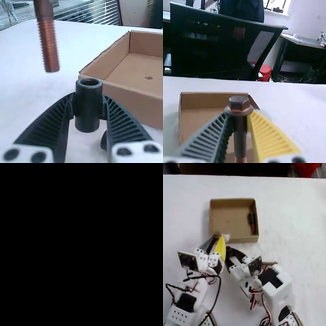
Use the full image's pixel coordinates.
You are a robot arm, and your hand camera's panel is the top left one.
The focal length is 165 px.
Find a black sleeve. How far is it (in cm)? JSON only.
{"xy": [89, 97], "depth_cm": 11.3}
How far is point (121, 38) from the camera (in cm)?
26.8
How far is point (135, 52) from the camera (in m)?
0.300
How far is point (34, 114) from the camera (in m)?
0.205
